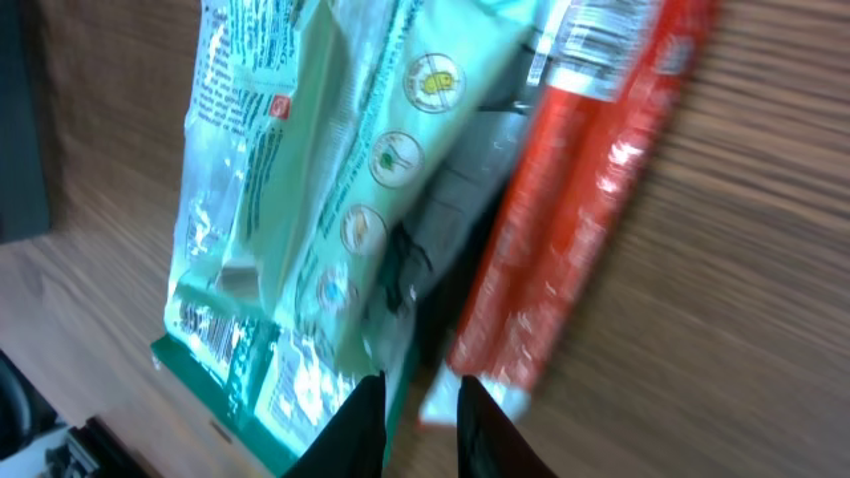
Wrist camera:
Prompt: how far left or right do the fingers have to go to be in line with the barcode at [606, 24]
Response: Best guess: 1.5 in right.

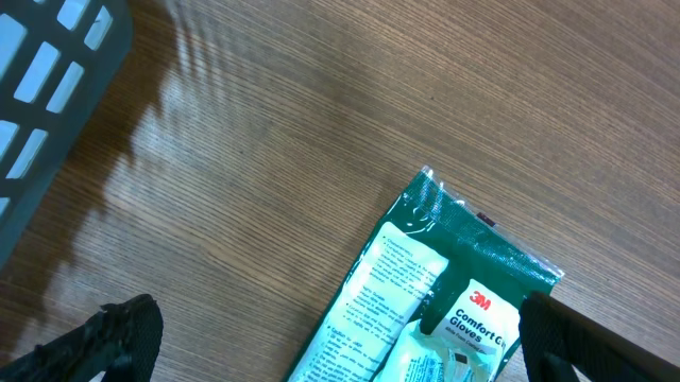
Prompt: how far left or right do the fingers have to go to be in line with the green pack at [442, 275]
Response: Best guess: 2.7 in right.

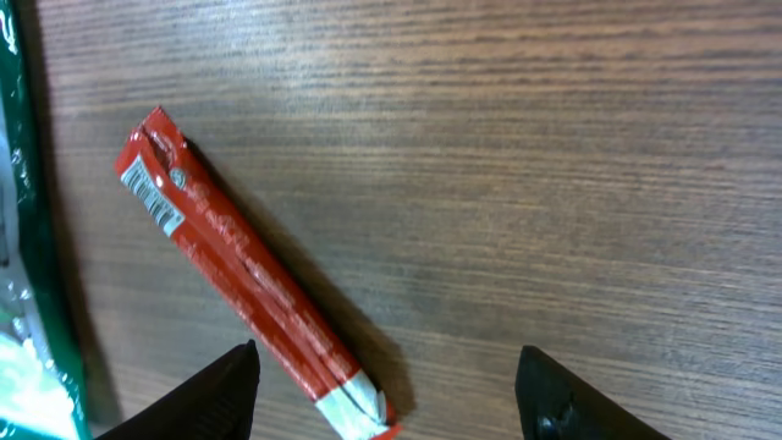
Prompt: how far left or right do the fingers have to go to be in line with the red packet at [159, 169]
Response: Best guess: 3.3 in left.

